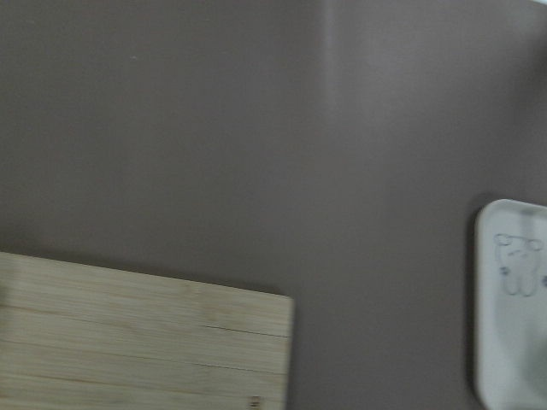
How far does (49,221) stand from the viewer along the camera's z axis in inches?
14.60

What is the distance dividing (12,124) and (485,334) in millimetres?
512

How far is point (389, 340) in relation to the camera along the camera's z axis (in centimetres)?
38.7

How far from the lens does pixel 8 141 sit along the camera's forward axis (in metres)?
0.381

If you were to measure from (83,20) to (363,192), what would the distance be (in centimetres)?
33.7

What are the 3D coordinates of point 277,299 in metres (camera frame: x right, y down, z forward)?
(0.003, 0.083, 0.357)

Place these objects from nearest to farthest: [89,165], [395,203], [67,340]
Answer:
[67,340] < [89,165] < [395,203]

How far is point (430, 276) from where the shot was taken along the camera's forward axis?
40.5 cm

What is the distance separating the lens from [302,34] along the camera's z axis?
0.427 metres

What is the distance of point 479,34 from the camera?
0.452m

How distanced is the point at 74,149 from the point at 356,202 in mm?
284

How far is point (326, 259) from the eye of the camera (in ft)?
1.299

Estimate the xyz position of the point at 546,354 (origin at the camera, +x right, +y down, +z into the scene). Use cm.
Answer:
(27.9, 15.0, 40.4)

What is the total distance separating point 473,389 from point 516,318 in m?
0.085

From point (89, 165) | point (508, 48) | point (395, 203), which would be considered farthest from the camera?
point (508, 48)

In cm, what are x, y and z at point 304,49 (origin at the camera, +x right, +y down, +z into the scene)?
(3.3, -16.9, 42.5)

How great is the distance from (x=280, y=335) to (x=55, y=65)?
1.125 ft

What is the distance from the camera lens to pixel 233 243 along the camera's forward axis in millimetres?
389

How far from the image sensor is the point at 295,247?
39.5 cm

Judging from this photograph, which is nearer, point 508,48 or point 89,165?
point 89,165

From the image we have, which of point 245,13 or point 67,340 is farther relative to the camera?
point 245,13

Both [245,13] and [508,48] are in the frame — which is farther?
[508,48]

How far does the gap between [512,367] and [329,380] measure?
0.622 feet
